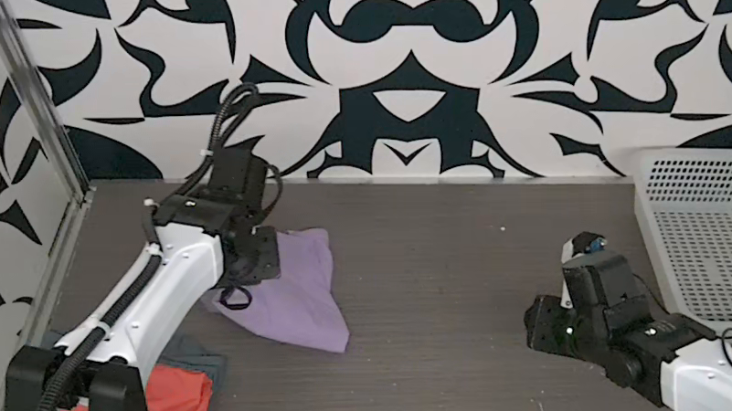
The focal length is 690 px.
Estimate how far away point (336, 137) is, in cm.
122.4
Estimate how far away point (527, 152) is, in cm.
124.0
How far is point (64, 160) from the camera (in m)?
1.206
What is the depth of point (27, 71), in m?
1.075
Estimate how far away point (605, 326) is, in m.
0.678
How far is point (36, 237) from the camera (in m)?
1.159
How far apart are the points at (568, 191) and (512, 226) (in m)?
0.149
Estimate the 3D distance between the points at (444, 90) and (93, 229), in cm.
64.8
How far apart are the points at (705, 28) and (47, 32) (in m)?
0.998
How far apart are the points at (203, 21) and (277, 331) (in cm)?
48.7
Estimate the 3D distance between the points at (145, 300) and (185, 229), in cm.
10.3
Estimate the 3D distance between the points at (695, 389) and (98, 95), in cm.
99.0
